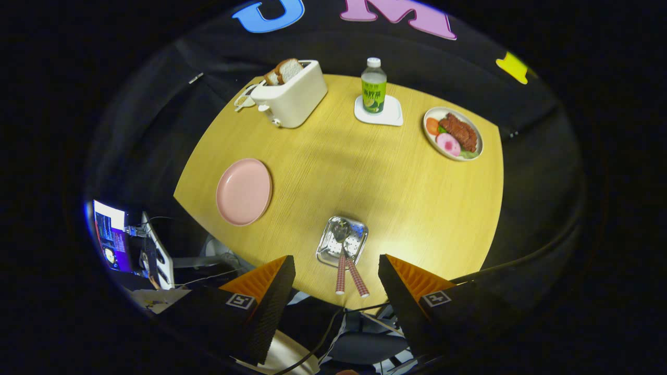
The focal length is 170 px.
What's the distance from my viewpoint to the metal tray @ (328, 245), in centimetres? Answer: 35.0
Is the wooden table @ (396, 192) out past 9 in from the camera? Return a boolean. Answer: true
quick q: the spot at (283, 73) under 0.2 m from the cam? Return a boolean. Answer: false
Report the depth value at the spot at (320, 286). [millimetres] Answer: 354
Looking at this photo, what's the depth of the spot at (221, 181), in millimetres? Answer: 425
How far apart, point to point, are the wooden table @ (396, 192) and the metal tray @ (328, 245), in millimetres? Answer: 203
